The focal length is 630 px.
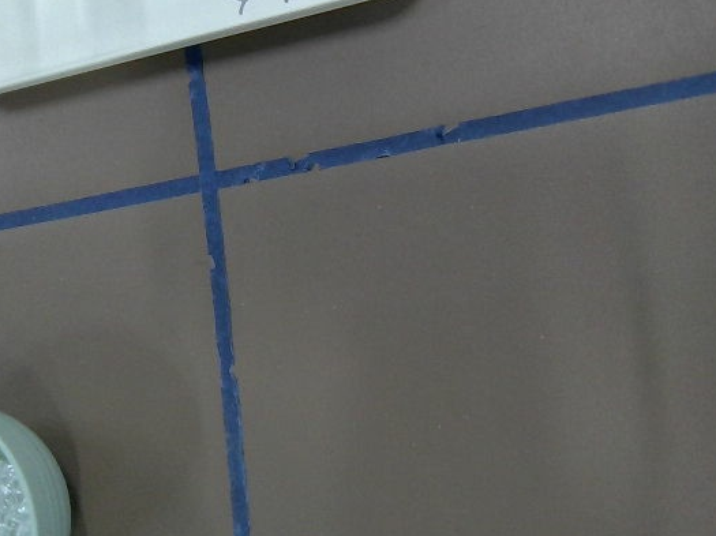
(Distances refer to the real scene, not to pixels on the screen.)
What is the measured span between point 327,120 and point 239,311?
11.3cm

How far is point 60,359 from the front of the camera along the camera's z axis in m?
0.368

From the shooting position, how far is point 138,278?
359mm

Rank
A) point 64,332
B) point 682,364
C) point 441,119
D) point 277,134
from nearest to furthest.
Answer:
1. point 682,364
2. point 441,119
3. point 277,134
4. point 64,332

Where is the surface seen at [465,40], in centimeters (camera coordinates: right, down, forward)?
(5.5, -11.6, 32.1)

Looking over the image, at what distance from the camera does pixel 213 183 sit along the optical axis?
351 mm

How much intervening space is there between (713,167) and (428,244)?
13.6 cm

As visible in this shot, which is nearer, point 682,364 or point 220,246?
point 682,364

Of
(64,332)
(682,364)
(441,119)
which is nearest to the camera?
(682,364)

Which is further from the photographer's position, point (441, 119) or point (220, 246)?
point (220, 246)

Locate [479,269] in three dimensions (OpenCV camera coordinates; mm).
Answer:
(60, 1, 312)

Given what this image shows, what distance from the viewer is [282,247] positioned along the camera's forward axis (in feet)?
1.110

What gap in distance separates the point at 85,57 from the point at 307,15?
13.8 cm

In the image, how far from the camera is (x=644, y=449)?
0.944ft

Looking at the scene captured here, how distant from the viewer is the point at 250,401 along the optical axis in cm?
33.7

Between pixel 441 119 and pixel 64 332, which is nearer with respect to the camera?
pixel 441 119

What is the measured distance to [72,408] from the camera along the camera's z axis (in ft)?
1.193

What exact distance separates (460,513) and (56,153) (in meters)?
0.305

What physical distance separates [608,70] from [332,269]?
0.167 m

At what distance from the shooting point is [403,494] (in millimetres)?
314

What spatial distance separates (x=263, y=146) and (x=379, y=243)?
8.5 cm

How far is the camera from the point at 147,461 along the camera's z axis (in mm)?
349

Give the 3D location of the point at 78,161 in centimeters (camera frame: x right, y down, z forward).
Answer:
(-16.5, -6.3, 37.4)
